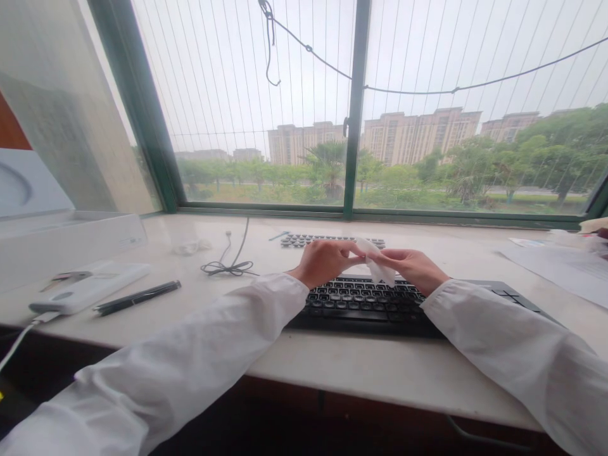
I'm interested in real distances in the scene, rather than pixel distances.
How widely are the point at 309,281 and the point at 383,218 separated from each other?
0.67m

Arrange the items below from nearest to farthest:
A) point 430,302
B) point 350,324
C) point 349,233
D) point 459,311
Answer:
point 459,311 → point 430,302 → point 350,324 → point 349,233

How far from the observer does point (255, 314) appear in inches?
9.98

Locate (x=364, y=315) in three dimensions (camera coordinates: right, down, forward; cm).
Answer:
(9.0, 16.9, 28.2)

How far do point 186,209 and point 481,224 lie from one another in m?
1.47

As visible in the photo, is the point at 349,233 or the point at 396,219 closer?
the point at 349,233

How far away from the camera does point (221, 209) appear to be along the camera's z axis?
107.6 cm

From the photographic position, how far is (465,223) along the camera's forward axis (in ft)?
2.56

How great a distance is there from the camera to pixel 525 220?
2.432ft

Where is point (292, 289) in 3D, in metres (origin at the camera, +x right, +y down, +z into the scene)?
(-0.015, 0.111, 0.272)

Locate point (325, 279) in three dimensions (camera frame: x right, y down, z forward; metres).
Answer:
(0.034, 0.105, 0.301)

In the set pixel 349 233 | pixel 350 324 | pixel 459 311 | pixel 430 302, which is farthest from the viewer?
pixel 349 233

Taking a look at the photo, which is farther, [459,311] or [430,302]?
[430,302]

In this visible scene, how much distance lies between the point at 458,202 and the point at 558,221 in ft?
20.62

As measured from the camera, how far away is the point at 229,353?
220 millimetres

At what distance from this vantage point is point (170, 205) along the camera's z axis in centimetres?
115.0

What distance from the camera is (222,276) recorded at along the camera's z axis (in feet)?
1.45

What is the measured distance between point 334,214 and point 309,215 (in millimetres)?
128

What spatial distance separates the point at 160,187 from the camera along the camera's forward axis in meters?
1.08

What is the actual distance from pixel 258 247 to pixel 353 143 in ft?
1.98

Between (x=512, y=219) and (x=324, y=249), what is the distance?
3.192 feet

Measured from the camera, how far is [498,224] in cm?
75.3
